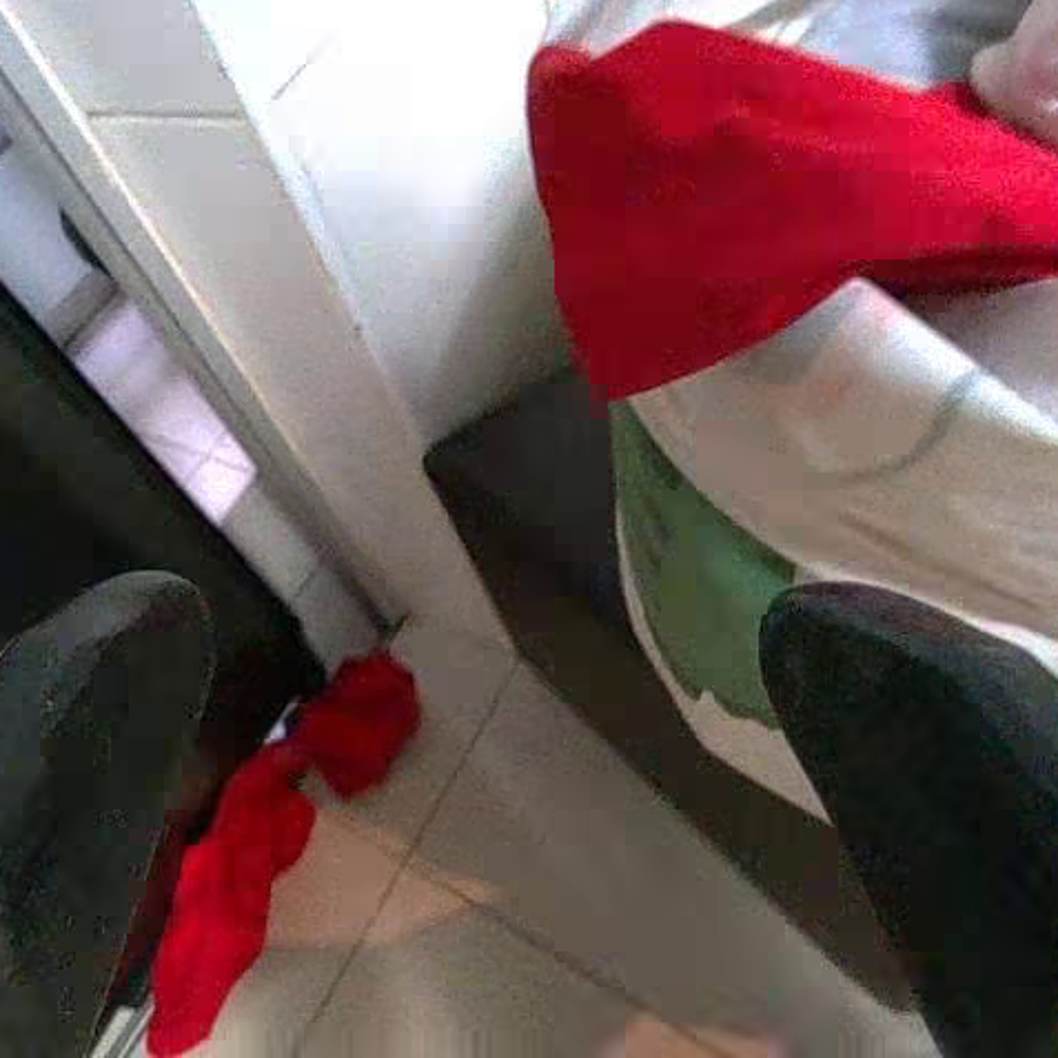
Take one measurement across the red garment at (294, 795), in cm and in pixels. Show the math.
True size ~ 36.4 cm
Opposite edges: (153, 1003), (389, 656)
Size in pixels = sqrt((389 - 153)**2 + (1003 - 656)**2) = 420 px
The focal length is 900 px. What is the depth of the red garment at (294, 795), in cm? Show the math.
Distance = focal length * true size / size in pixels = 900 * 36.4 / 420 = 78.0 cm
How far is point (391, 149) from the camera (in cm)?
49.2
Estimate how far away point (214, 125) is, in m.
0.434
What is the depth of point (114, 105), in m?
0.462
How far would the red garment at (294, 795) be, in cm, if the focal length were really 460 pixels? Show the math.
Distance = focal length * true size / size in pixels = 460 * 36.4 / 420 = 39.9 cm
